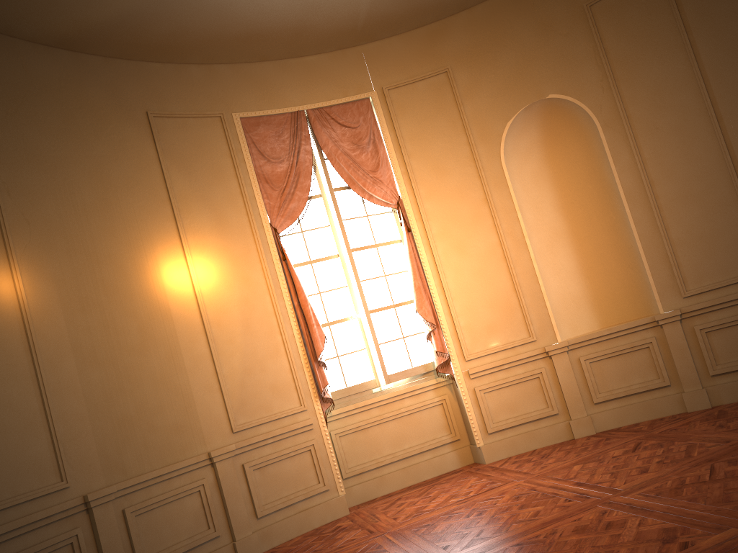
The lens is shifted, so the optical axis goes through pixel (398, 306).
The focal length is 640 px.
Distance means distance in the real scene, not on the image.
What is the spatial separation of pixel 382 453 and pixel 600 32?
4.35 m

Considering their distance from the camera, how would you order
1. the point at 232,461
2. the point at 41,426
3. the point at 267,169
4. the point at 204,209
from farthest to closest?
the point at 267,169 → the point at 204,209 → the point at 232,461 → the point at 41,426

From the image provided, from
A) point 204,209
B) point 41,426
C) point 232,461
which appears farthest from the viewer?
point 204,209

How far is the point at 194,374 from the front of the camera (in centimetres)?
510

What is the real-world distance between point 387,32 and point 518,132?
5.31 feet

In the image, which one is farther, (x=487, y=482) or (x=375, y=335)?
(x=375, y=335)

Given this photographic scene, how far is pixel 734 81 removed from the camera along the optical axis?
16.9 feet

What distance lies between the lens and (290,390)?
5.57m

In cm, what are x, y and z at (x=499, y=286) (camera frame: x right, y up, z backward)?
(96, 19, -612)

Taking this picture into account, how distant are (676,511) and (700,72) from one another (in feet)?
12.5

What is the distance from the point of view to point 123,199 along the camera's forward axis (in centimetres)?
509

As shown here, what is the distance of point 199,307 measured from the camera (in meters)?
5.27

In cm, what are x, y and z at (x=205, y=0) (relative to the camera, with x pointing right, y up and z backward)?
(-151, 239, -499)

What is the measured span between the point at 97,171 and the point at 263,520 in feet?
10.1

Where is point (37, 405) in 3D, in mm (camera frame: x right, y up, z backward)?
(-2310, -635, -4093)

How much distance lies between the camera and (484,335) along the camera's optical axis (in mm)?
6090

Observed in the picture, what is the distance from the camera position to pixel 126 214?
5.07 meters

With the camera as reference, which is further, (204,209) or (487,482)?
(204,209)

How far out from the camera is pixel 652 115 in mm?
5611

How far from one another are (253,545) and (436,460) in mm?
1907

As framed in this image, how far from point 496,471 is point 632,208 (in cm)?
264

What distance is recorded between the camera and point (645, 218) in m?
5.71

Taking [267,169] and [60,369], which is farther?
[267,169]
